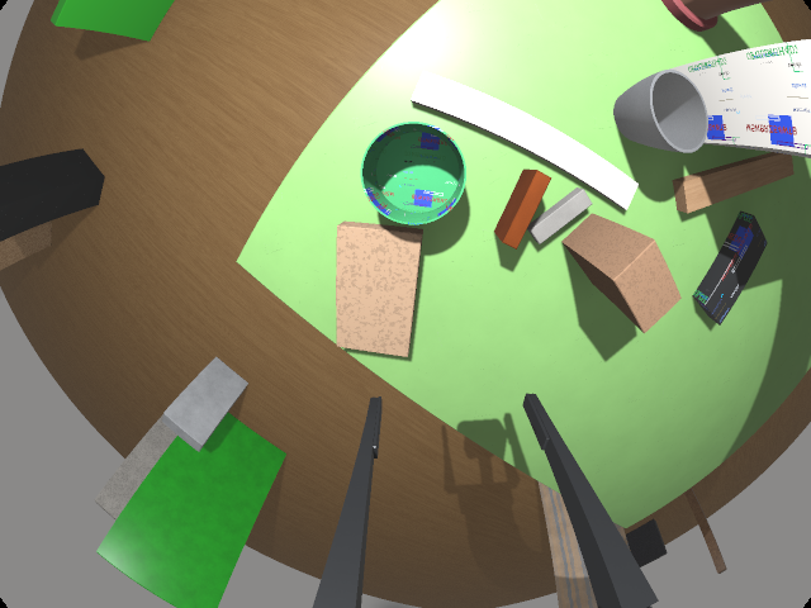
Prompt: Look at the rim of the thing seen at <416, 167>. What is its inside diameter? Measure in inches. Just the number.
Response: 2.9

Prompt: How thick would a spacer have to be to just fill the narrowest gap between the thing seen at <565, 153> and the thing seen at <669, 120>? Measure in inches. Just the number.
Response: 1.3

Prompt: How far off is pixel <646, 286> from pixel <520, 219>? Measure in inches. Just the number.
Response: 4.3

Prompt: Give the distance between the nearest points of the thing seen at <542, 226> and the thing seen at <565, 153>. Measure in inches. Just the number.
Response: 0.3

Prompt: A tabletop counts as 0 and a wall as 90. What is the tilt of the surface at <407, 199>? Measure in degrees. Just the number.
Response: 0

